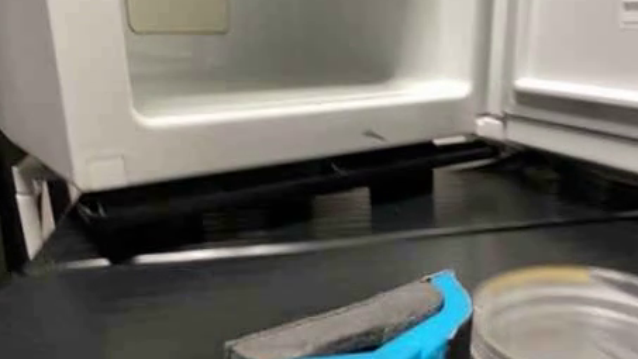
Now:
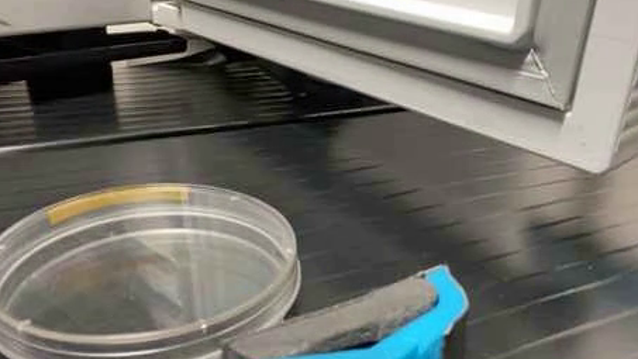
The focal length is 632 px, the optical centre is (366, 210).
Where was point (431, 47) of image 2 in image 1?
out of view
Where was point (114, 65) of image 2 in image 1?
[435, 171]
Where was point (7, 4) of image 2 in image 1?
[385, 124]
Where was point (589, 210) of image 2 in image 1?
out of view
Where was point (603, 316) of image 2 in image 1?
out of view
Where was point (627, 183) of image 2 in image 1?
out of view
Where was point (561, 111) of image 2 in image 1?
out of view
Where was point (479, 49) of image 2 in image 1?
out of view
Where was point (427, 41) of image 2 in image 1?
out of view
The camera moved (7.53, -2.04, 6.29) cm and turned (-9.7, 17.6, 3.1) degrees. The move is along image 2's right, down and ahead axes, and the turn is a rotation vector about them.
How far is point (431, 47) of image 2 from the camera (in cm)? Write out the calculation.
In image 1: out of view, so can't triangulate
Depth ≈ 27.6 cm
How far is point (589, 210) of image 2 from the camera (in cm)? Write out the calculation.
In image 1: out of view, so can't triangulate
Depth ≈ 30.1 cm
